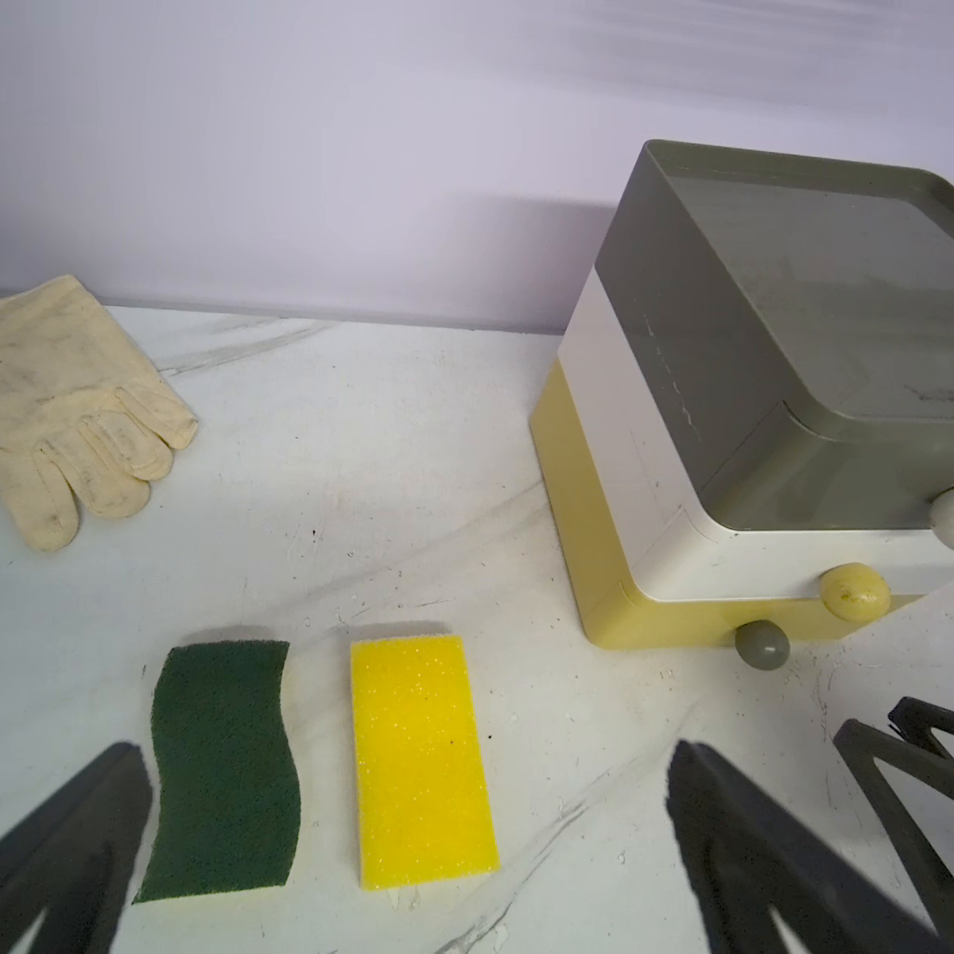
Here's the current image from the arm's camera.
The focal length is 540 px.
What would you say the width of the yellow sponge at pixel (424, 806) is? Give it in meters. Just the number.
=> 0.066
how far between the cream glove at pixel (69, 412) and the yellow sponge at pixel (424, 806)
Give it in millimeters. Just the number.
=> 356
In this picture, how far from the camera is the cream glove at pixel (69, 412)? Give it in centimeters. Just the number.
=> 40.3
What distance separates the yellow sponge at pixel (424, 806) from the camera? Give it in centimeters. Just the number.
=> 27.7
